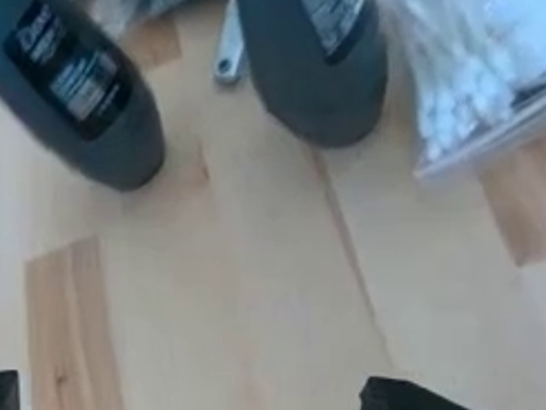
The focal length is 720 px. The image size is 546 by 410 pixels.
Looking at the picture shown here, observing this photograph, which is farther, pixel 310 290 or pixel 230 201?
pixel 230 201

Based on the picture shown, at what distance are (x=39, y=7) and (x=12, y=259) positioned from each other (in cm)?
12.0

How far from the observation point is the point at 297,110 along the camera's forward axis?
0.808 ft

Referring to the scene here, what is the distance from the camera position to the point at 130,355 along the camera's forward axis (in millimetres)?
263

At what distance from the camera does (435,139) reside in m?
0.249

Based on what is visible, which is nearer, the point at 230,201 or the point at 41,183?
the point at 230,201

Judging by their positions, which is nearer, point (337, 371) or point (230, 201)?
point (337, 371)

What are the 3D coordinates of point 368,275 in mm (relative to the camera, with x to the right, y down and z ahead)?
(30, 24, 251)

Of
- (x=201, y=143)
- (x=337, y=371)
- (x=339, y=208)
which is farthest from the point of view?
(x=201, y=143)

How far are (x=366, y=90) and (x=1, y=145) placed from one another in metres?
0.186

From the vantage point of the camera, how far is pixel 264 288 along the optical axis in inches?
10.24

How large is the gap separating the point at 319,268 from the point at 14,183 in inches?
6.15

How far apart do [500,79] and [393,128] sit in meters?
0.044

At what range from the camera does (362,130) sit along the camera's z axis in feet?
0.881

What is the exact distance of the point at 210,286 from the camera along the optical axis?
10.52 inches

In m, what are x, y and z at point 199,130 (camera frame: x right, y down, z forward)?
(-0.032, -0.031, 0.305)

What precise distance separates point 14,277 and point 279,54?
155mm

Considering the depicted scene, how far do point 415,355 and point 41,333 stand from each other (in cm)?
14.5

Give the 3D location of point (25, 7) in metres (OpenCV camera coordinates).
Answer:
(-0.080, -0.064, 0.229)

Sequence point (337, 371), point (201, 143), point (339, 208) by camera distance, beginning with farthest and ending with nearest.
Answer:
point (201, 143)
point (339, 208)
point (337, 371)

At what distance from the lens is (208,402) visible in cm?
24.5

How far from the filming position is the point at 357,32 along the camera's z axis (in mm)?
236

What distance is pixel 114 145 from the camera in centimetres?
26.8
